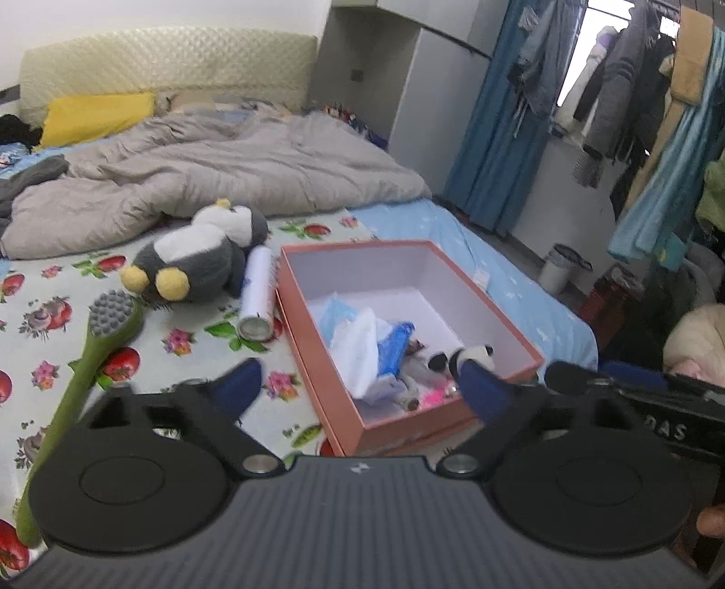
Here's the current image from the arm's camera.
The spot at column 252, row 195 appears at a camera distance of 0.774 metres.
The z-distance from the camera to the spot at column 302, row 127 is 1.249 metres.
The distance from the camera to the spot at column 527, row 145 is 2.030 metres.
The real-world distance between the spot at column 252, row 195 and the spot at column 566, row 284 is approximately 2.088 metres.
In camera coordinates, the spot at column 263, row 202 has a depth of 0.794 metres.
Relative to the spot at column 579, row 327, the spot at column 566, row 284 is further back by 1.234 metres.
